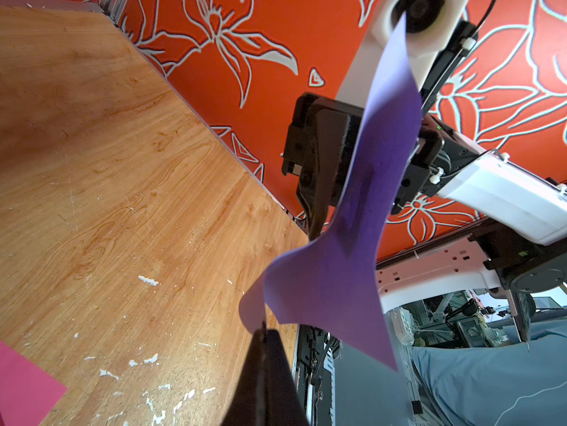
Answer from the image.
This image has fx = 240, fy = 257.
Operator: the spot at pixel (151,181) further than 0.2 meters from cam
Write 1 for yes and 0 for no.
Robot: 1
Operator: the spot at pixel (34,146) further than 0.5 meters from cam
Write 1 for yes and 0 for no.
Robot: 0
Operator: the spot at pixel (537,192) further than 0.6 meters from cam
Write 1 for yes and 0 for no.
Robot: 0
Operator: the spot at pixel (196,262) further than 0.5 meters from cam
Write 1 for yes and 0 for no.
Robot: 0
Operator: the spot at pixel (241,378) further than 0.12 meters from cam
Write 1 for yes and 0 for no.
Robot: 0
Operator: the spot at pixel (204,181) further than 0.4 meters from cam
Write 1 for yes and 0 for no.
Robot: 1
